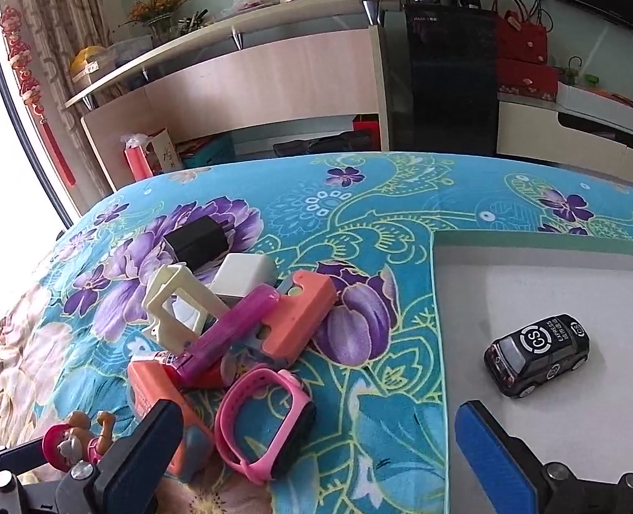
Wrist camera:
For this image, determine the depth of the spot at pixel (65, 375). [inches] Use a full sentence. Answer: From the viewpoint of this photo, the spot at pixel (65, 375) is 7.8 inches away.
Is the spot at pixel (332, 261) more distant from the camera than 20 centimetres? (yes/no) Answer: yes
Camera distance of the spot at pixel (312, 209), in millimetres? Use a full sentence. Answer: From where the picture was taken, the spot at pixel (312, 209) is about 308 millimetres away.
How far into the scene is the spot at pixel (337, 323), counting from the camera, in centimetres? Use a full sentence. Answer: Relative to the camera, the spot at pixel (337, 323) sits at a depth of 20.5 centimetres.
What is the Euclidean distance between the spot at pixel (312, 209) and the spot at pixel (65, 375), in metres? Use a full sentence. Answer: Taking depth into account, the spot at pixel (312, 209) and the spot at pixel (65, 375) are 0.273 metres apart.
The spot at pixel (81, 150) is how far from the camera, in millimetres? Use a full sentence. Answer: The spot at pixel (81, 150) appears at a camera distance of 1164 millimetres.
